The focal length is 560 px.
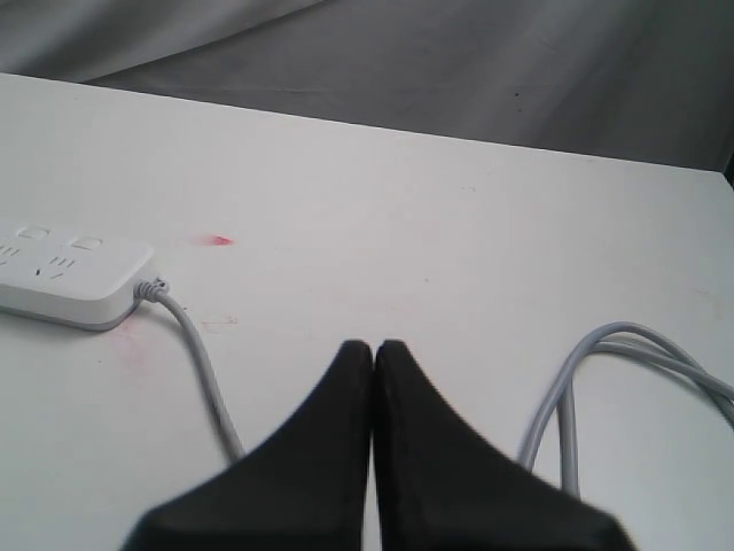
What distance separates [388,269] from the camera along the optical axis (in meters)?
0.453

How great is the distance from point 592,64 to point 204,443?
3.729ft

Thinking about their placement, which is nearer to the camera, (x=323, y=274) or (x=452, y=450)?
(x=452, y=450)

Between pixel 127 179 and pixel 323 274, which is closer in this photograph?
pixel 323 274

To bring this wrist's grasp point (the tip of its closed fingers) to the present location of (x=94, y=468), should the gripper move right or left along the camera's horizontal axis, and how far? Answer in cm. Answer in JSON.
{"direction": "left", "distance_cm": 13.9}

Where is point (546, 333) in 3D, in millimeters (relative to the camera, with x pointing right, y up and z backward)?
(128, -57, -401)

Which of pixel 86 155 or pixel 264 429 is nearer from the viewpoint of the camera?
pixel 264 429

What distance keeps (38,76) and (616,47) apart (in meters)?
1.246

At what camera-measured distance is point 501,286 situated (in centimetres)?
44.4

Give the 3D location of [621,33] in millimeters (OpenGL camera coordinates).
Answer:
(507, 435, -1134)

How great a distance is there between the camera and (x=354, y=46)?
47.31 inches

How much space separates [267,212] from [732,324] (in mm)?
383

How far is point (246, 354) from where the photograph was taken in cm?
36.4

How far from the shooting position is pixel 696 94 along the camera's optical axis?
1179mm

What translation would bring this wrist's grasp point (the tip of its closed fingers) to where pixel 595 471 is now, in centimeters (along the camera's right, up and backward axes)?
(12.4, -8.5, -19.1)

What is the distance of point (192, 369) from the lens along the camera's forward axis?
1.156 ft

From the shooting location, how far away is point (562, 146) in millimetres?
1274

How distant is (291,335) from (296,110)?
993 mm

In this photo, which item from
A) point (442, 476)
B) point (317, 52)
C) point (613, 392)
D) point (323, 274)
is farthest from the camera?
point (317, 52)

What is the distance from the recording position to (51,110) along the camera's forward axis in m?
0.683

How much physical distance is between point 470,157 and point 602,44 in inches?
27.19

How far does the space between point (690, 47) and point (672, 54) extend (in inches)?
1.33

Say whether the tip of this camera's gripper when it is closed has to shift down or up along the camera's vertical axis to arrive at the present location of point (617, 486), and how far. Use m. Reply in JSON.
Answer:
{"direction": "down", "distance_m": 0.090}

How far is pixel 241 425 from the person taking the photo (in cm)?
31.9

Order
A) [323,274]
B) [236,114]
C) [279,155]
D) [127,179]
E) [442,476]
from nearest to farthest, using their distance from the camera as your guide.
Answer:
[442,476] < [323,274] < [127,179] < [279,155] < [236,114]

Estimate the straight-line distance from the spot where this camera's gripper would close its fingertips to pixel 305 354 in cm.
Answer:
25.3

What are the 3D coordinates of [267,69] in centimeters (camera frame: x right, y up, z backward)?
(-21.5, 40.3, -124.7)
